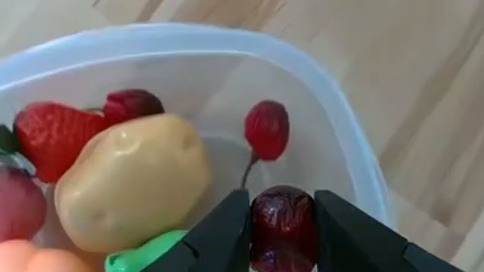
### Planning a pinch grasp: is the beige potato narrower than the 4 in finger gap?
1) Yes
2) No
1)

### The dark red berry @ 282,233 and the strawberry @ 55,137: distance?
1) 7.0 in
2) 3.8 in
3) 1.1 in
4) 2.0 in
2)

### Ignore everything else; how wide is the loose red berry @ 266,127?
0.7 in

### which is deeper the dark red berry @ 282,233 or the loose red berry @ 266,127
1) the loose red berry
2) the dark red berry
1)

